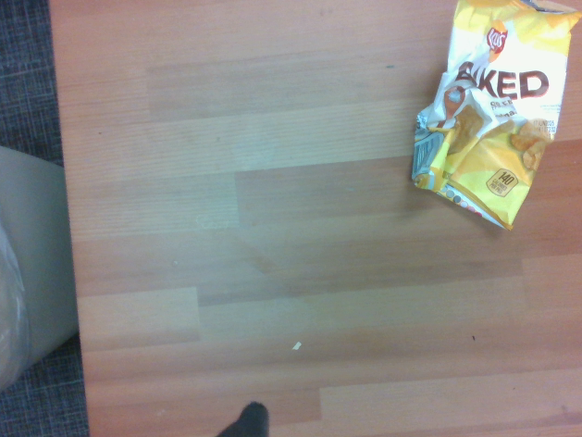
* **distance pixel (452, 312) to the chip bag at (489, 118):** 15 centimeters
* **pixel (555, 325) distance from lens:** 43 centimeters
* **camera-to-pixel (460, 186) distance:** 42 centimeters
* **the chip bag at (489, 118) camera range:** 38 centimeters
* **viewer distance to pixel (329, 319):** 43 centimeters
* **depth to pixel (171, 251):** 44 centimeters
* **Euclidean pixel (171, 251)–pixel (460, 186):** 22 centimeters
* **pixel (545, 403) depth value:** 43 centimeters
